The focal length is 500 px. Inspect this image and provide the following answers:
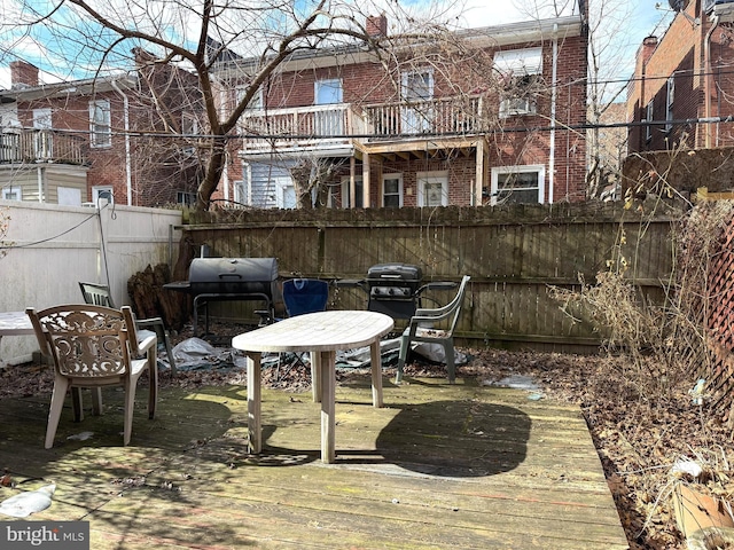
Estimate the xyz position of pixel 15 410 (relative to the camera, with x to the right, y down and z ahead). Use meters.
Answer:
(-2.92, 1.13, 4.16)

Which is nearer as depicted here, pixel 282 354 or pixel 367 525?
pixel 367 525

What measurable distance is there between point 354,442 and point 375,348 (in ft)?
2.78

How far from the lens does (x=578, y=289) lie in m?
6.14

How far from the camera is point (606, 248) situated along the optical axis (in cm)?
598

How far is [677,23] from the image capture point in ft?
41.8

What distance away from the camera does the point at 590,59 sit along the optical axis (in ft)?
46.8

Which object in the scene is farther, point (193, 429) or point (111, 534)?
point (193, 429)

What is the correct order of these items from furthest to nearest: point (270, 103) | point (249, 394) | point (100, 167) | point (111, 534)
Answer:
point (100, 167), point (270, 103), point (249, 394), point (111, 534)

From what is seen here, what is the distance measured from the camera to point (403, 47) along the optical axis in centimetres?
694

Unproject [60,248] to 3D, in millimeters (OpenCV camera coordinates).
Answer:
(-3776, -332, 6176)

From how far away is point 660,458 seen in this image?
316 cm

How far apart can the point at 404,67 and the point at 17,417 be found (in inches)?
251

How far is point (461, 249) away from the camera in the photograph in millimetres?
6574

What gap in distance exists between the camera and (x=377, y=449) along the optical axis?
3.30 meters

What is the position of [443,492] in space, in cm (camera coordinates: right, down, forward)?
(41, 118, 271)

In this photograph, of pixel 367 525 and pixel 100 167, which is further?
pixel 100 167

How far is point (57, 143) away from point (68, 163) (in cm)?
63

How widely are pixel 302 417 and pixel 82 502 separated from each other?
5.39ft

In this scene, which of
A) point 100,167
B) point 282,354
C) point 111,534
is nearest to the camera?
point 111,534

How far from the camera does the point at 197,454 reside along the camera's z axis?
3.28m

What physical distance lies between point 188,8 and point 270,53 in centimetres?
173

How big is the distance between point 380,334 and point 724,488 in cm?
201
